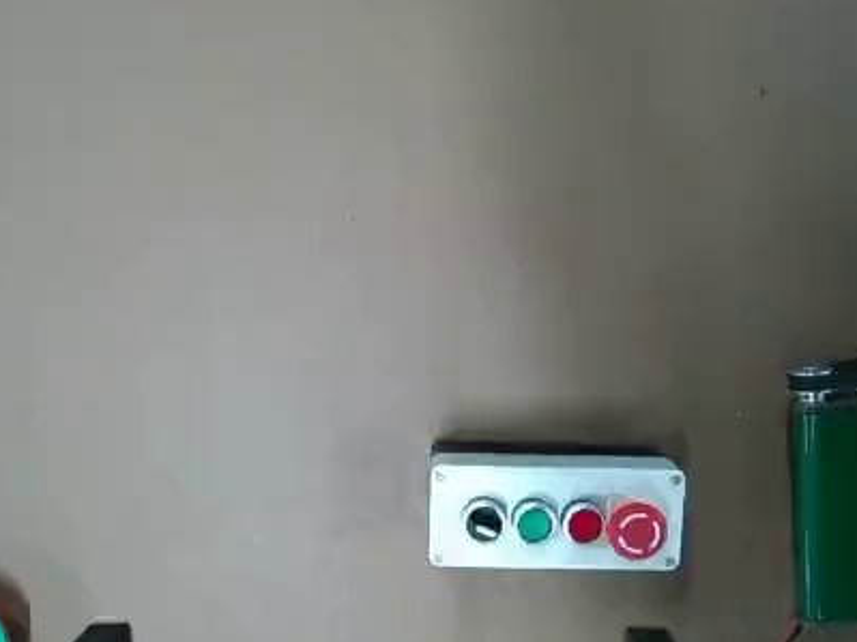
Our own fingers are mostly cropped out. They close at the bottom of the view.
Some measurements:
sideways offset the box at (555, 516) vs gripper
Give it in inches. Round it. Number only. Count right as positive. 3
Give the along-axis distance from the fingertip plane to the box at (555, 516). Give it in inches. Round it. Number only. 15
